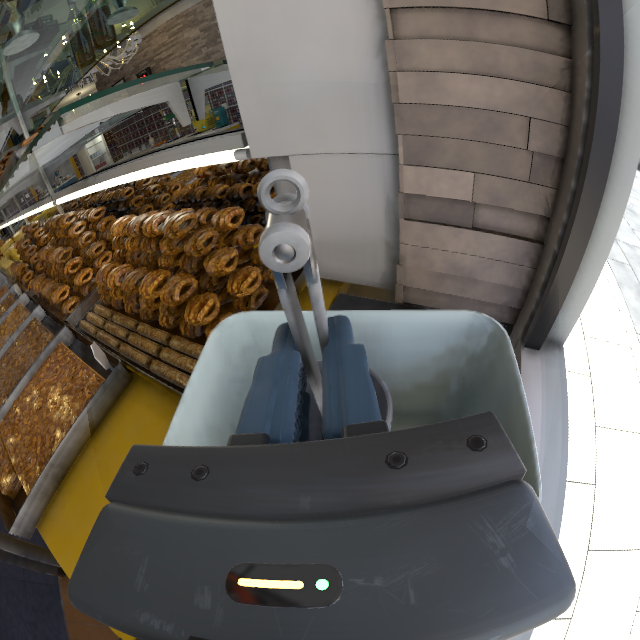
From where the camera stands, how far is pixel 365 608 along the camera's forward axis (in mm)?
30

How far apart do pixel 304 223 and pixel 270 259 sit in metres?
0.018

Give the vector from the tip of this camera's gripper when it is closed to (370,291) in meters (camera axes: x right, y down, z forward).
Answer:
(0.097, -0.066, 0.416)

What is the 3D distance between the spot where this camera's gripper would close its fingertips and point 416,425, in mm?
227

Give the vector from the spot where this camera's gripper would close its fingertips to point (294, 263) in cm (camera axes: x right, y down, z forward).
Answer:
(-0.6, -2.9, -6.2)

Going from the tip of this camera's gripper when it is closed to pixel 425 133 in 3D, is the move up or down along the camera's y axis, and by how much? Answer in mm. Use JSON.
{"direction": "up", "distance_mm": 208}

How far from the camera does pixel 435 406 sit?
0.309 meters

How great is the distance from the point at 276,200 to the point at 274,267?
27 mm

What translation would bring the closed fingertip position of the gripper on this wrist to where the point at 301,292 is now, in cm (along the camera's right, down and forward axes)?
(-3.0, -5.9, 36.5)

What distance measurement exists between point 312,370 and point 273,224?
0.079 metres

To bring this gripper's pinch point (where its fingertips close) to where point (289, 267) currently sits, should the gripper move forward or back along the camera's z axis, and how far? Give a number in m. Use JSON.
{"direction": "back", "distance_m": 0.061}

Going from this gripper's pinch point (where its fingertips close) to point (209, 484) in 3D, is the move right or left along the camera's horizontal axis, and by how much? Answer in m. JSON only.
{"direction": "left", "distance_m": 0.022}

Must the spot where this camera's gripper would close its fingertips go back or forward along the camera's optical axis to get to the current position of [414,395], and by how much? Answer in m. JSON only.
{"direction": "forward", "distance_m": 0.148}

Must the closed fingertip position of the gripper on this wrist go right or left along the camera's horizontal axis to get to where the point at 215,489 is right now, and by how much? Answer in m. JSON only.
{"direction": "left", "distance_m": 0.021}

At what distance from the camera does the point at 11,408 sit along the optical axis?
0.377 metres

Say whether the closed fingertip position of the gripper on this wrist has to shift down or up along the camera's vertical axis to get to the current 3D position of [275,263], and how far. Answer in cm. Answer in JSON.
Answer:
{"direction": "up", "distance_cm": 2.9}

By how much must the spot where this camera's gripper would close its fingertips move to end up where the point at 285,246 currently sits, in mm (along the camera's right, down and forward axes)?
(-9, -33, -66)

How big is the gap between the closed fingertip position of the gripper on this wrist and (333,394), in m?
0.060

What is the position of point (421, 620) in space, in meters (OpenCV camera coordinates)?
(0.014, 0.042, 0.026)

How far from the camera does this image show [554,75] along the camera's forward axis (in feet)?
0.513
